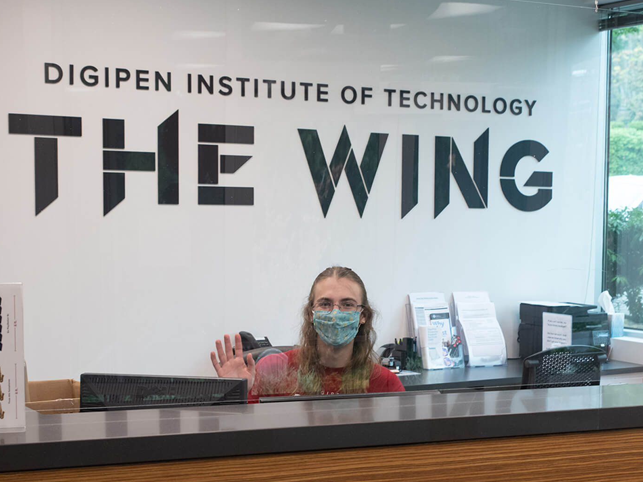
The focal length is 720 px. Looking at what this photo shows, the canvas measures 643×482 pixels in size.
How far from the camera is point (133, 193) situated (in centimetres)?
281

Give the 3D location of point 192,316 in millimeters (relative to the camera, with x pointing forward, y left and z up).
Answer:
(2846, 507, -298)

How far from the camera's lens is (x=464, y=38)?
3.20 metres

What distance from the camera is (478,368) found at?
326cm

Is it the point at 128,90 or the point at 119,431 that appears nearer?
the point at 119,431

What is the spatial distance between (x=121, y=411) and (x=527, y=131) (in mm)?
2326

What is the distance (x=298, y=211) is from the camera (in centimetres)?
295

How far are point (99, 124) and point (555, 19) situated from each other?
81.1 inches

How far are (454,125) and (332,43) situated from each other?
64 centimetres

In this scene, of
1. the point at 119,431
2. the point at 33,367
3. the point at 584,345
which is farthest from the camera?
the point at 584,345

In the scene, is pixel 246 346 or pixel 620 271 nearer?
pixel 246 346

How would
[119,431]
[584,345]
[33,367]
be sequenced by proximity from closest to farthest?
[119,431]
[33,367]
[584,345]

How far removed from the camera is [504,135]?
3253 mm

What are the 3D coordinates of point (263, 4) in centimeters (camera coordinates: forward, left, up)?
(290, 23, 94)

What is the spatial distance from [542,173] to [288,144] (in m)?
1.22

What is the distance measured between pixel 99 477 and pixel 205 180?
63.2 inches

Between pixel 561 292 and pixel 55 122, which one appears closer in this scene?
pixel 55 122

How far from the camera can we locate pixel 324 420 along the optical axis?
1.57 meters

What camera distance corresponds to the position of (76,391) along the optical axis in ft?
6.38

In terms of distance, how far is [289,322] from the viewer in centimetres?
275

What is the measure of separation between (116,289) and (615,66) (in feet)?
8.32

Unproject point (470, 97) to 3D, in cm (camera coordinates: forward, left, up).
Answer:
(320, -66, 64)

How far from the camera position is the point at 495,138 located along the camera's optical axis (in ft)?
10.6
